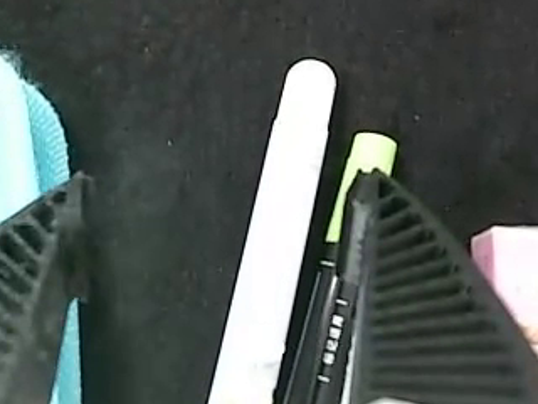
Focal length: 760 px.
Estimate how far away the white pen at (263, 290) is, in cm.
15.2
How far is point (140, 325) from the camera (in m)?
0.169
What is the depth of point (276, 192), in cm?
16.3
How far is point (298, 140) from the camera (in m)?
0.166
